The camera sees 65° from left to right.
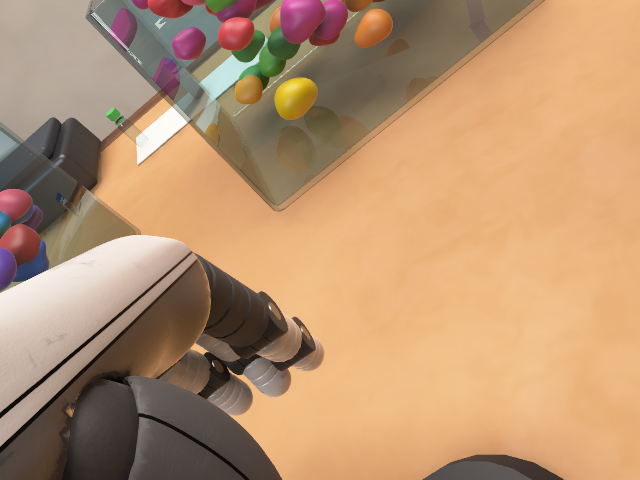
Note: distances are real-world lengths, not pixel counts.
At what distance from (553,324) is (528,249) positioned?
0.188ft

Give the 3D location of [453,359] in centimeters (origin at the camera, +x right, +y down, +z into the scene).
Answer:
(8.2, 7.4, 31.1)

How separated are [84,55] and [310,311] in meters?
2.385

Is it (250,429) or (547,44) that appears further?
(547,44)

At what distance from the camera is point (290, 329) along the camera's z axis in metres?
0.238

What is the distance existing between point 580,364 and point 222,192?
451 mm

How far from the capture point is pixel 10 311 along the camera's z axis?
0.095 meters

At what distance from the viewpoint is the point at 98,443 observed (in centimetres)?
8.9

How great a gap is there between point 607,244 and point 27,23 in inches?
100.93

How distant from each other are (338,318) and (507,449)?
0.156 m

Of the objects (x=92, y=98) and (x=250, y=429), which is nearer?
(x=250, y=429)

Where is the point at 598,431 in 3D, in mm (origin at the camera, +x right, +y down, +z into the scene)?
(136, 93, 245)

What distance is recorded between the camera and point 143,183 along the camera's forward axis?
0.784 m

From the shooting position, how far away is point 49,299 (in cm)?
10.3

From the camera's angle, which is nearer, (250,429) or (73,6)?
(250,429)

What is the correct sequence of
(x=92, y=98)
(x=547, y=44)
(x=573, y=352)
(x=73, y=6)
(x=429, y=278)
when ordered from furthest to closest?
(x=92, y=98) > (x=73, y=6) > (x=547, y=44) > (x=429, y=278) > (x=573, y=352)

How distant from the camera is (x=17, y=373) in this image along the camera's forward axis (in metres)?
0.084

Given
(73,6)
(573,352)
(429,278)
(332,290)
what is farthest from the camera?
(73,6)

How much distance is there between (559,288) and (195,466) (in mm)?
264

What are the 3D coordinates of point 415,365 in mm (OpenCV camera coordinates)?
(61, 81, 324)

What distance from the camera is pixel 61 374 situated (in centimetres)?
9.1

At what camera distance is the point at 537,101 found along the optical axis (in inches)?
15.92

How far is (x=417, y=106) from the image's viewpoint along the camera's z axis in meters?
0.494
